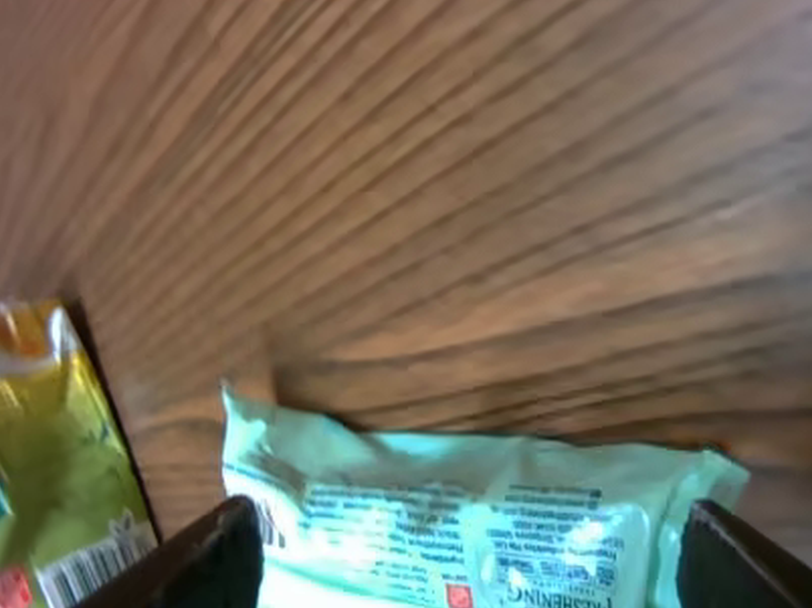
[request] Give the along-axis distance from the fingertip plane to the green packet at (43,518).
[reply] 90 mm.
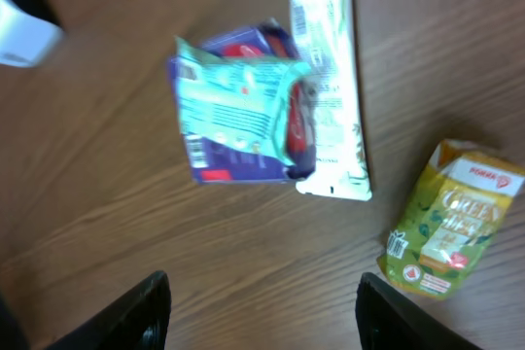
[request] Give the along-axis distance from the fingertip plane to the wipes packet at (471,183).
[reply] 141 mm.
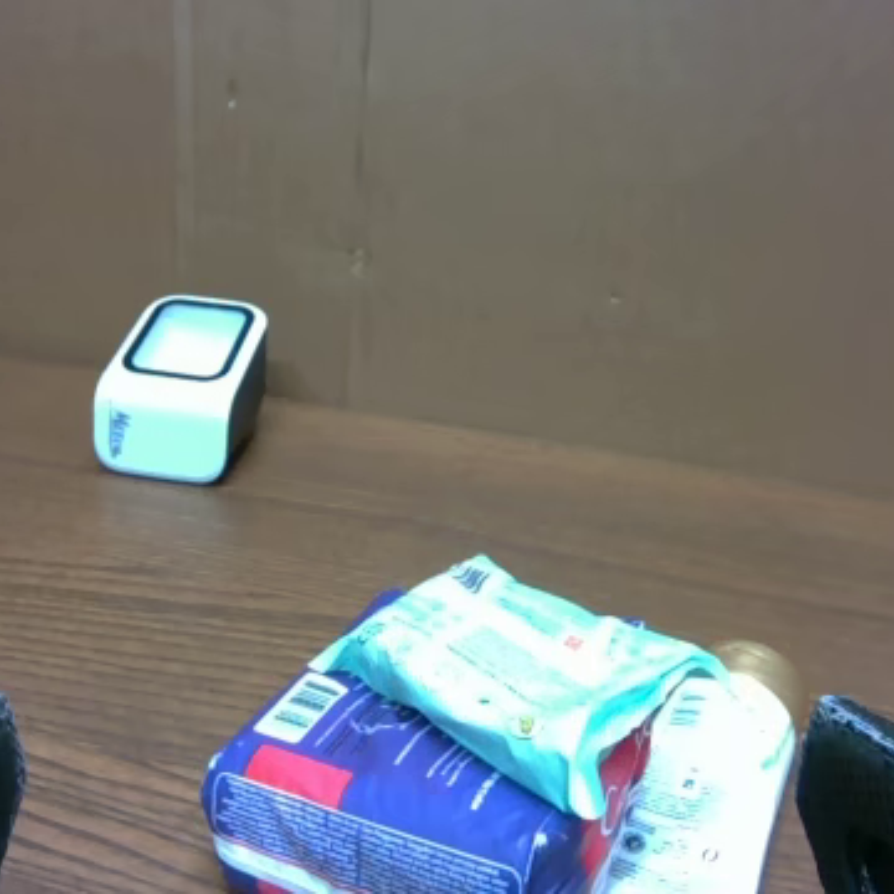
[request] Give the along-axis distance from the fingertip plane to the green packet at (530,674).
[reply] 129 mm.
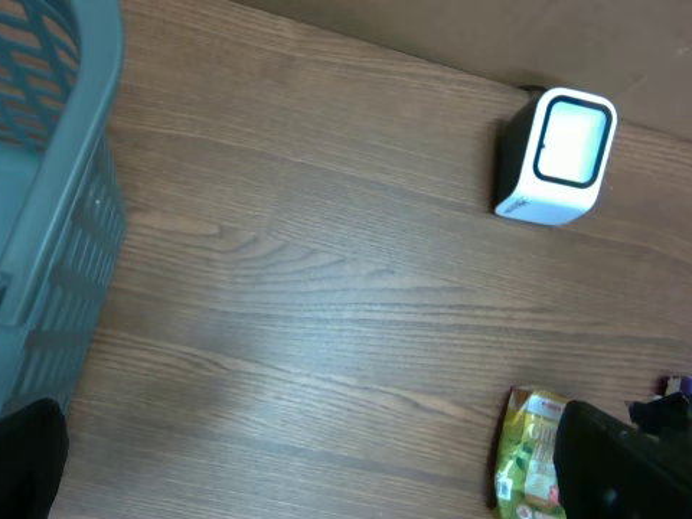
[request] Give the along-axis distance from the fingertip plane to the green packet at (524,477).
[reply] 236 mm.
